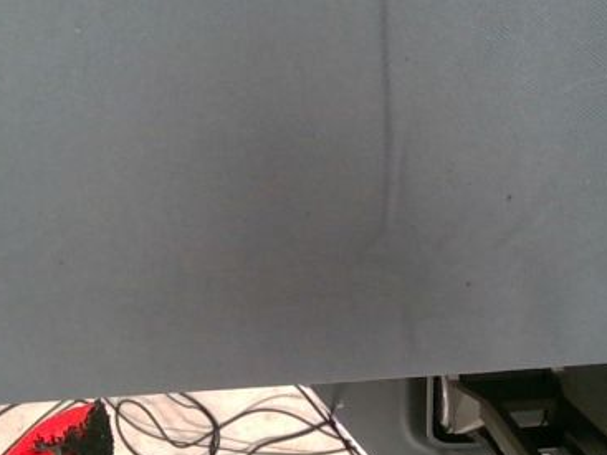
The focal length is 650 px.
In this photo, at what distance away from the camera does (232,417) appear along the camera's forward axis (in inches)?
52.19

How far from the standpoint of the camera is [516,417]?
2.738 feet

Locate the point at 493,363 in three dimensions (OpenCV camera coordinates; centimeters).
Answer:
(8.1, 5.8, 26.8)

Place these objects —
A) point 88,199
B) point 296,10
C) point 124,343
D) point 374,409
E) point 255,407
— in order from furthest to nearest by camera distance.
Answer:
point 255,407, point 374,409, point 124,343, point 88,199, point 296,10

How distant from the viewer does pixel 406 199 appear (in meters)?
0.24

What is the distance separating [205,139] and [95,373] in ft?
0.36

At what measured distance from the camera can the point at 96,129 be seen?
8.95 inches

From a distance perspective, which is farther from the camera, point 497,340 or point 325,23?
point 497,340

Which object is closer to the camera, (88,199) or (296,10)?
(296,10)

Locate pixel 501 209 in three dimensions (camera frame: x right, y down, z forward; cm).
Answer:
(7.5, -0.7, 24.3)

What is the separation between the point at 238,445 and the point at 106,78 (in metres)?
1.25

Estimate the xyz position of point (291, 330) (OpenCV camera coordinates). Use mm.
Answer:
(-5, 42, 259)

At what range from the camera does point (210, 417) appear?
132.5cm

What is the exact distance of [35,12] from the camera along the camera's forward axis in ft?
0.70

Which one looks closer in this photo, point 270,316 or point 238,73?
point 238,73

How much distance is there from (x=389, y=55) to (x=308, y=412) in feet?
3.90

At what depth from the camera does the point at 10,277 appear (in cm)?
24.7

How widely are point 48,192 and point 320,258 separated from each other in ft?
0.34

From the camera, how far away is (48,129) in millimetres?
227

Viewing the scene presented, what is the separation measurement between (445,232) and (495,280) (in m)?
0.03

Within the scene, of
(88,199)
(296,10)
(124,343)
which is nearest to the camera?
(296,10)

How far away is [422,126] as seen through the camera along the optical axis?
0.756 ft
